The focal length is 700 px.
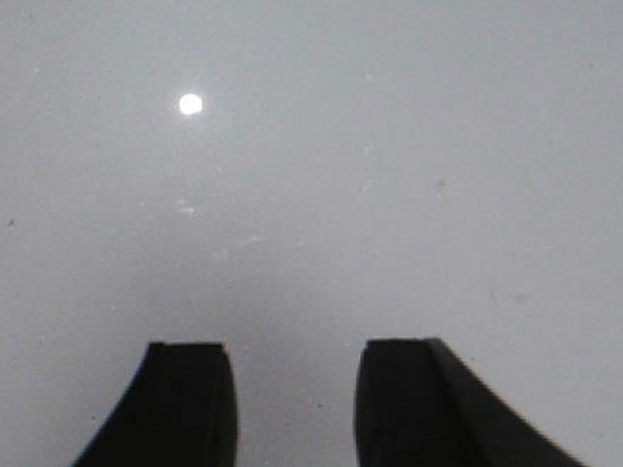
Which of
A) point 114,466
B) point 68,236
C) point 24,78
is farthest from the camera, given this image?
point 24,78

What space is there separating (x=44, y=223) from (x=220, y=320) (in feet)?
0.311

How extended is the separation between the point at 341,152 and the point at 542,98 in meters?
0.105

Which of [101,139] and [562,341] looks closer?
[562,341]

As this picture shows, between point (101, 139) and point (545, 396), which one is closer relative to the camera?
point (545, 396)

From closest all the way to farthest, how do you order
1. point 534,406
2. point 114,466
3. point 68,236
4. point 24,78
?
point 114,466, point 534,406, point 68,236, point 24,78

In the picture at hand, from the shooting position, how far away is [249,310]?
307 mm

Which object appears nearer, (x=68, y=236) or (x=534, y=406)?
(x=534, y=406)

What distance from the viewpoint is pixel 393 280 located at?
1.029 feet

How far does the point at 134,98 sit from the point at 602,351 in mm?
245

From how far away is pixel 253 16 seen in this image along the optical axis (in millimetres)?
367

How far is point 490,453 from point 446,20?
32.4cm

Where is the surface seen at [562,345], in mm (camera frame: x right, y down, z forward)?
(106, 47, 305)

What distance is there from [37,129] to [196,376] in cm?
27.7

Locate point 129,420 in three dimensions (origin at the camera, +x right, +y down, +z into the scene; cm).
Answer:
(-2.3, 2.3, 8.8)

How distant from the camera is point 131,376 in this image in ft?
0.969

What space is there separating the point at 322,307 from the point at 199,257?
6.0 centimetres

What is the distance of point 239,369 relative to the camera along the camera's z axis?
29.6 centimetres

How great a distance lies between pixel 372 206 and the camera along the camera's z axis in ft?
1.073

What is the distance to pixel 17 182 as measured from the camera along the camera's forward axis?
12.84 inches

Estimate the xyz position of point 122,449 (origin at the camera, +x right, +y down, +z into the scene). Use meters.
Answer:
(-0.022, 0.025, 0.083)

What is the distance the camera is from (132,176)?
12.95 inches

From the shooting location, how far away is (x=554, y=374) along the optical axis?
30.1 centimetres
